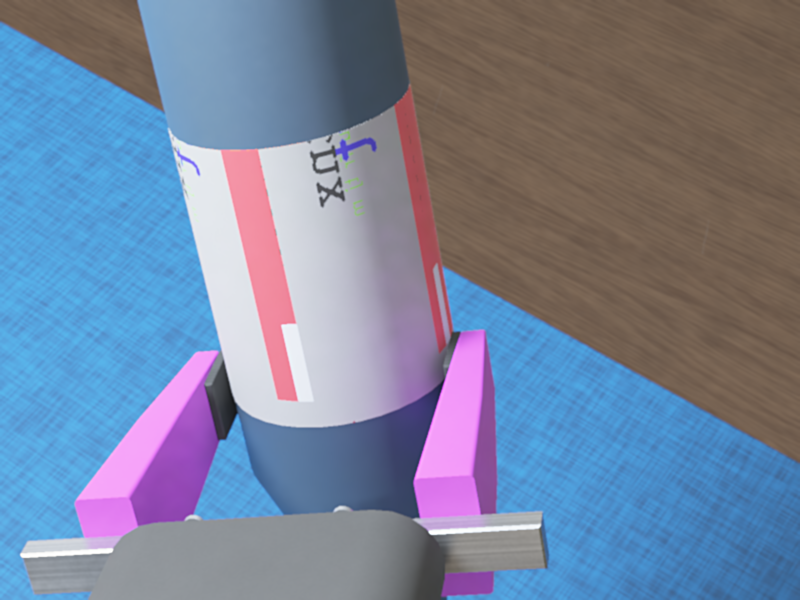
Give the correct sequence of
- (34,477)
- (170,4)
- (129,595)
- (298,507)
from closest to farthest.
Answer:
1. (129,595)
2. (170,4)
3. (298,507)
4. (34,477)

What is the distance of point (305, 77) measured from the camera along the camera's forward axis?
402mm

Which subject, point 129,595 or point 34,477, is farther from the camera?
point 34,477

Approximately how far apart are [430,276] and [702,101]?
58.08 inches

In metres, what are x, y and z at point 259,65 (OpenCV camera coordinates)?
(-0.032, -0.053, 0.399)

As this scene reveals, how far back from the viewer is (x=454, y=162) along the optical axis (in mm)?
1817

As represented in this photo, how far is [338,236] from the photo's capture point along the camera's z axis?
1.377 ft

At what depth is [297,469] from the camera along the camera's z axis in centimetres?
45.1

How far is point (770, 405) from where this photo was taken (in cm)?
164.3

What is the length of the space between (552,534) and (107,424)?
0.577 ft

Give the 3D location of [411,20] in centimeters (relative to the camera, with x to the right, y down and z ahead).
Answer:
(1.3, -30.5, 193.8)

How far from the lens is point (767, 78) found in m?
1.891

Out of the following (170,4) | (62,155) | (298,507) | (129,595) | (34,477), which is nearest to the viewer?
(129,595)

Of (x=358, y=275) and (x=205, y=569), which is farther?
(x=358, y=275)

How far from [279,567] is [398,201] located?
0.335ft

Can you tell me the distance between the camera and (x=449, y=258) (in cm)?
174.3

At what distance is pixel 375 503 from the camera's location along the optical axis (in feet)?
1.485

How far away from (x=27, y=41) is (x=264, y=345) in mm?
416

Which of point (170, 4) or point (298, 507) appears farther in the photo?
point (298, 507)

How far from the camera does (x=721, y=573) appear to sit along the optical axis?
2.128 ft

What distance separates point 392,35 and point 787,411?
1.284m

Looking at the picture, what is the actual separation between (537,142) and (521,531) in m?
1.475

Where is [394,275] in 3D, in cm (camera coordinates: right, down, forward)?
(-0.1, -0.6, 43.1)
